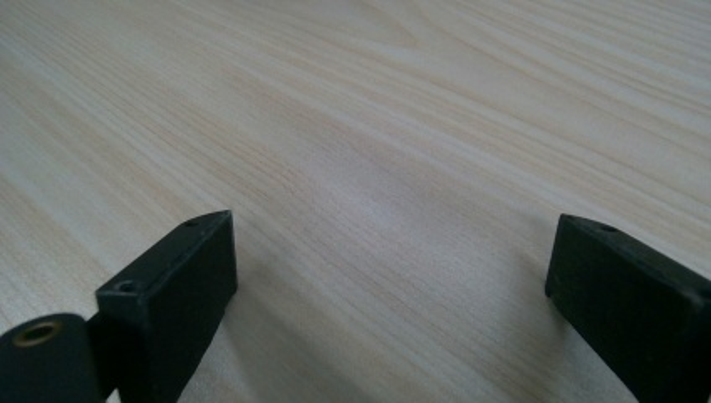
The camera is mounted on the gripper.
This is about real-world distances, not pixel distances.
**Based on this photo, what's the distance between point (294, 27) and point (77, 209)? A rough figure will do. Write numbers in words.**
One hundred five millimetres.

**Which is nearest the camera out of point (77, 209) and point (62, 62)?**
Point (77, 209).

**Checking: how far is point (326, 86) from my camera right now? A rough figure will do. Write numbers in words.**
One hundred thirty-six millimetres.

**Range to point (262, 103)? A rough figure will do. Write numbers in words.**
One hundred thirty-two millimetres.

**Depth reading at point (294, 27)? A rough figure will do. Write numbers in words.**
One hundred fifty-three millimetres.

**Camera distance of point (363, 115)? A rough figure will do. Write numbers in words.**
One hundred thirty millimetres.

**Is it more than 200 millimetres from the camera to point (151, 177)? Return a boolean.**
False

